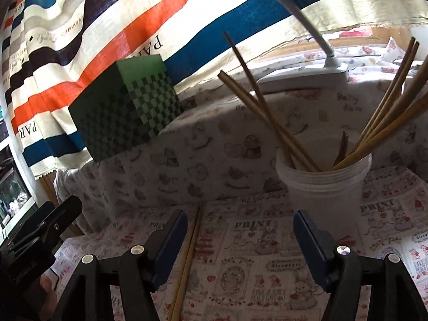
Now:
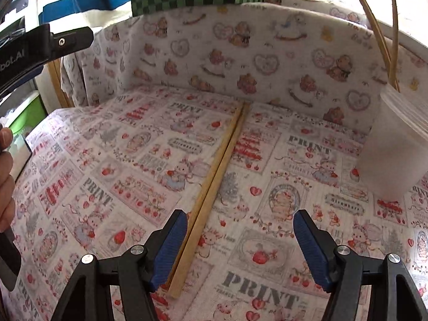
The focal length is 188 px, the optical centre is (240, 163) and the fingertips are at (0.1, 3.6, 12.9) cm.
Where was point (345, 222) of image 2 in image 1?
[287, 280]
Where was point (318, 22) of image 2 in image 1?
[213, 123]
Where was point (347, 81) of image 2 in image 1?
[263, 154]
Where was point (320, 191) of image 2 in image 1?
[261, 262]
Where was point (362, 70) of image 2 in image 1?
[269, 139]
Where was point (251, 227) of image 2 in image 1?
[211, 304]
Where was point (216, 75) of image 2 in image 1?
[171, 191]
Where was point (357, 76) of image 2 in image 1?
[268, 146]
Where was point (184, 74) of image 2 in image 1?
[151, 197]
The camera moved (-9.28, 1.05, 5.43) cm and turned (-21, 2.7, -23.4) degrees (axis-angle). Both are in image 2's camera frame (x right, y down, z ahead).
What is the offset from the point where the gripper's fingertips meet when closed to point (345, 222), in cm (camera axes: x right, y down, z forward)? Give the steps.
In image 1: (287, 280)
Lens distortion: too large to triangulate
Depth by eye ≈ 14.2 cm
Right of the camera ≈ 9.3 cm
Down from the camera ≈ 5.2 cm
From the fingertips = (right, down, depth) - fingertips = (9.3, 5.2, 14.2) - (0.1, 3.6, 12.9) = (9.2, 1.6, 1.3) cm
If I closed now, would that point be between the fingertips? no
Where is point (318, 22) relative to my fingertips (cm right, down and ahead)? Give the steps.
In image 1: (213, 123)
Lens distortion: too large to triangulate
Depth by eye ≈ 15.4 cm
Right of the camera ≈ 8.7 cm
Down from the camera ≈ -16.0 cm
From the fingertips = (right, down, depth) - fingertips = (8.7, -16.0, 15.4) - (0.1, 3.6, 12.9) = (8.6, -19.6, 2.5) cm
If I closed now, would that point be between the fingertips? no
